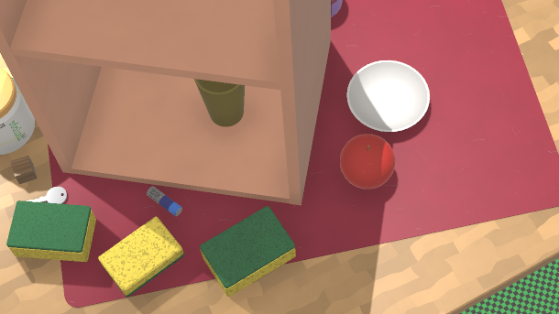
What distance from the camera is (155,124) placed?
1380mm

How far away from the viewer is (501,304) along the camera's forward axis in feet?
7.317

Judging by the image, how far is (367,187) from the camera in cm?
130.8

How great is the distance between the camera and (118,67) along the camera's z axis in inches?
42.99

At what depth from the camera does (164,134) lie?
1373mm

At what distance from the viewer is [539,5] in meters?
1.459

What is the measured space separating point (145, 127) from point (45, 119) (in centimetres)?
17.4

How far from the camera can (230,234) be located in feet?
4.195

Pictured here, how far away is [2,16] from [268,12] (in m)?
0.275

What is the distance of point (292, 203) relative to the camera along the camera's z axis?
1.333m

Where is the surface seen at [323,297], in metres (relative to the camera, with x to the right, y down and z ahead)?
(0.055, 0.175, 1.278)

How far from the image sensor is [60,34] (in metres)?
1.100

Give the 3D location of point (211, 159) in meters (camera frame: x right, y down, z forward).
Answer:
(-0.089, 0.004, 1.353)

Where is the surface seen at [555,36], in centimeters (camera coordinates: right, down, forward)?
(38.9, -17.0, 143.5)

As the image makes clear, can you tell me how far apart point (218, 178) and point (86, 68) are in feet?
0.744

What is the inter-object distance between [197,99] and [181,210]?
0.159 metres
